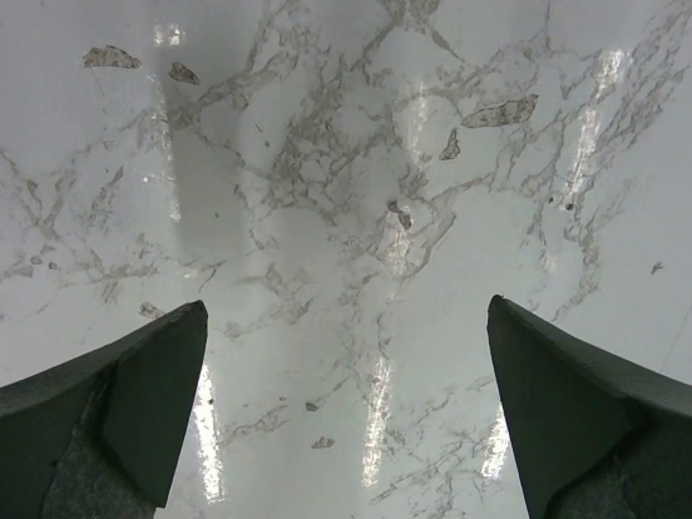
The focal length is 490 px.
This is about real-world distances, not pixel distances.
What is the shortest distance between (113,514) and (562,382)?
0.090m

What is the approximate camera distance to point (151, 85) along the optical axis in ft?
0.496

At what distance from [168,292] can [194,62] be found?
0.085 meters

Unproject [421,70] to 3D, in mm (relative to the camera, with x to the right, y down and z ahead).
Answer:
(25, -62, 159)

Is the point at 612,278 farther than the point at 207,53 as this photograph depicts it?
Yes

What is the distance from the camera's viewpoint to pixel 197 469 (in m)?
0.235

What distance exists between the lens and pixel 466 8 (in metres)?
0.151

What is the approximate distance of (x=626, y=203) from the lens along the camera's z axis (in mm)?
193

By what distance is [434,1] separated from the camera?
149mm

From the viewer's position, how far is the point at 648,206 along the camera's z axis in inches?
7.68

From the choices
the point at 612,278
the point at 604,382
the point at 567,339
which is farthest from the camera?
the point at 612,278

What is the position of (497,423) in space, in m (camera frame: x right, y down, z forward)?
(0.076, 0.082, 0.246)

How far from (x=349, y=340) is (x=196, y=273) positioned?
0.069m

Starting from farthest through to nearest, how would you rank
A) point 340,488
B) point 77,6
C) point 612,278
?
point 340,488, point 612,278, point 77,6

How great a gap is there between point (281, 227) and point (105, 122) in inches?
2.61

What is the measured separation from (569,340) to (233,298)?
0.411 feet

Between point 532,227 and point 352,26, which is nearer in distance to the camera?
point 352,26

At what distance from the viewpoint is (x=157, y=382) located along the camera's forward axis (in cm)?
11.2

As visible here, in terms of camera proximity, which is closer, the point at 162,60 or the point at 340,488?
the point at 162,60

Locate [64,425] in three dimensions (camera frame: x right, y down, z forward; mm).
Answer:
(-44, 26, 76)

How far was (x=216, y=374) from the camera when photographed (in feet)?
0.684

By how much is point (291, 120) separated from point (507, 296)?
0.115 metres

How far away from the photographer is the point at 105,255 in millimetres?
176
